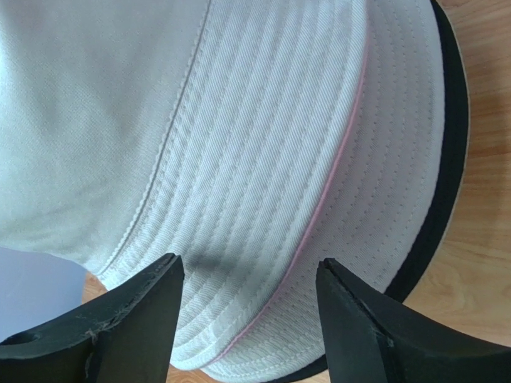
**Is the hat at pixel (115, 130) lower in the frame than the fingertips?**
No.

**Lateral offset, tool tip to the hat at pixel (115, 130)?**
From here, 0.050 metres left.

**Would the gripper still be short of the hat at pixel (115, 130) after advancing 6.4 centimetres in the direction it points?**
No.

